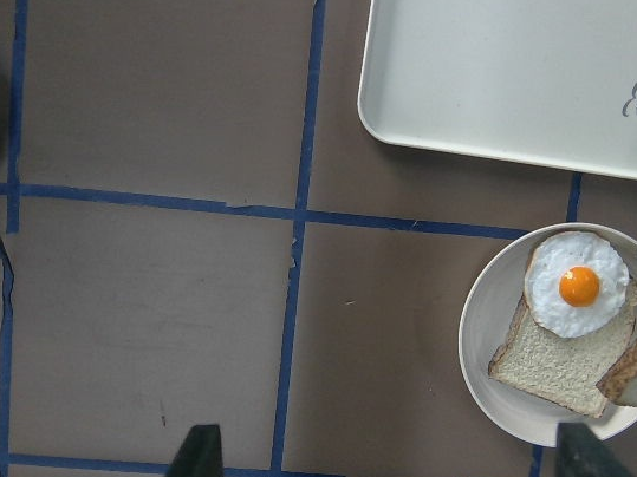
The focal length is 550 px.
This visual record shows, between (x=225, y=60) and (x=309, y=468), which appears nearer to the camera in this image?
(x=225, y=60)

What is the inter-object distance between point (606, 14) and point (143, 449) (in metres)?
0.554

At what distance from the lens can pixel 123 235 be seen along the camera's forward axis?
0.473 m

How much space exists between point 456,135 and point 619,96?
0.148 m

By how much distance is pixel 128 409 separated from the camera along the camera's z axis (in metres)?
0.487

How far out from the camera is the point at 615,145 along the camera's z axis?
18.55 inches

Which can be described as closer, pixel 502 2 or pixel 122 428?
pixel 502 2

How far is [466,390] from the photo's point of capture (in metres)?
0.491

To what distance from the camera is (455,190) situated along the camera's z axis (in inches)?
18.67

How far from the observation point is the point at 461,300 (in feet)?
1.586

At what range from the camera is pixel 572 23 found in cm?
46.1

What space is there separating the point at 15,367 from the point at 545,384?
460mm

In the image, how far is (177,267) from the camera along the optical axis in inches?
18.76

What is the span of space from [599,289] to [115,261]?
16.26 inches

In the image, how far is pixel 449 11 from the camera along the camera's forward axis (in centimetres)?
45.8

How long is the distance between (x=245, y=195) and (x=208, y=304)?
0.327 ft

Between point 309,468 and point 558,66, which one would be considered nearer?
point 558,66

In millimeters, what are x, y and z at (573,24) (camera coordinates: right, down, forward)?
(218, -184, 461)

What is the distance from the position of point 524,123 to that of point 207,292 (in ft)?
1.019

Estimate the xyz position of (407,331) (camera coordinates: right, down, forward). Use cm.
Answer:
(7.9, 8.3, 48.5)

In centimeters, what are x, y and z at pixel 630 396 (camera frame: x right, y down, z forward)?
(21.0, 10.6, 36.0)
